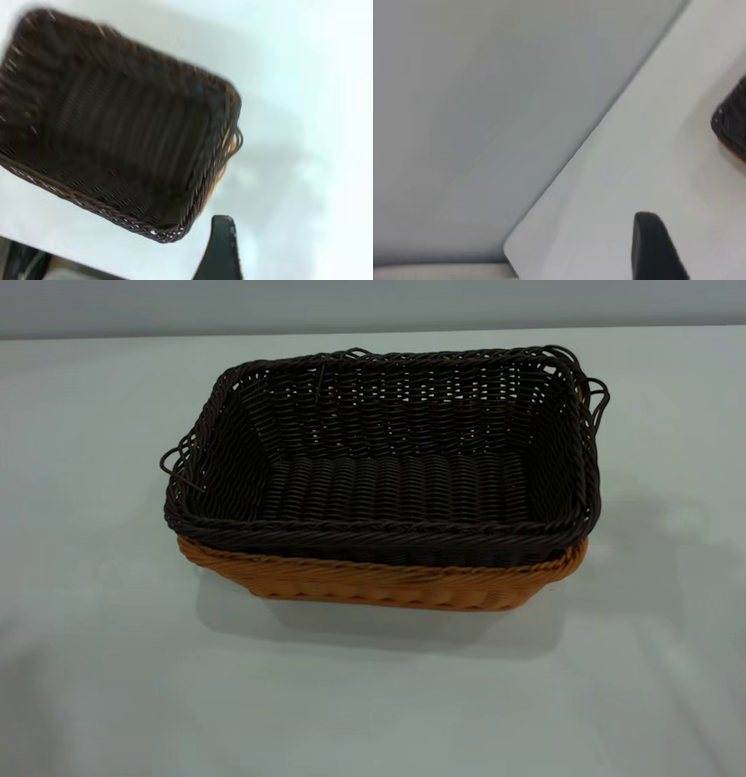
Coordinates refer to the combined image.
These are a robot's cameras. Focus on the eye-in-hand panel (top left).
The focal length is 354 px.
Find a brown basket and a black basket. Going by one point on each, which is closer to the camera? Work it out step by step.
Brown basket: pixel (224, 151), depth ≈ 41.1 cm
Black basket: pixel (117, 128), depth ≈ 53.0 cm
Comparison: 41.1 < 53.0
Answer: brown basket
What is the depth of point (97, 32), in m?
0.427
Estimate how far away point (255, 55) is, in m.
0.524
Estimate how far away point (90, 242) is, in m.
0.556
